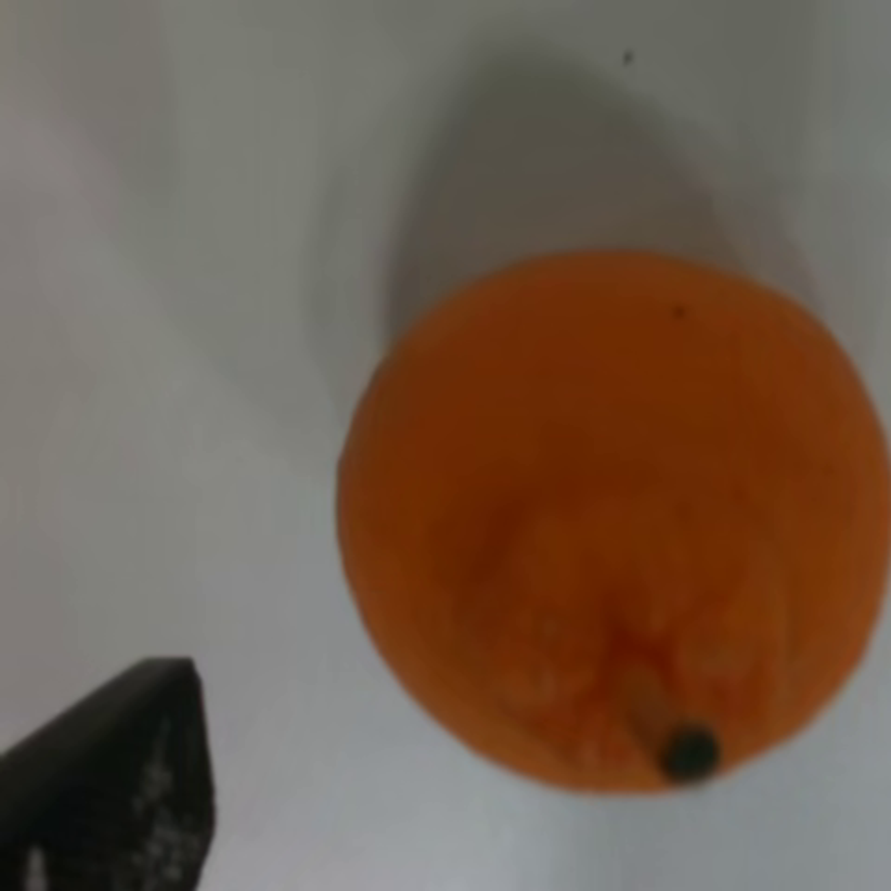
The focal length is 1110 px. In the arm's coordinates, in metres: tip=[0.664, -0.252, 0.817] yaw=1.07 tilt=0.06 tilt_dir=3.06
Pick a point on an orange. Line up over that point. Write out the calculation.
Orange: at (611, 502)
Where the gripper would land: (632, 690)
Offset right in the image ~ -0.003 m
Offset up in the image ~ 0.018 m
Image right, in the arm's axes = (cos(yaw), sin(yaw)) = (cos(1.07), sin(1.07)) = (0.480, 0.877)
Image up, in the arm's axes = (-sin(yaw), cos(yaw)) = (-0.877, 0.480)
Move = offset right * image right + offset up * image up = -0.003 * (0.480, 0.877) + 0.018 * (-0.877, 0.480) = (-0.017, 0.006) m
New position = tip + move = (0.664, -0.252) + (-0.017, 0.006) = (0.647, -0.246) m
Length of the move = sqrt((-0.017)**2 + 0.006**2) = 0.018 m
Lined up to begin with (within 0.02 m)? 0.018 < 0.02, so yes
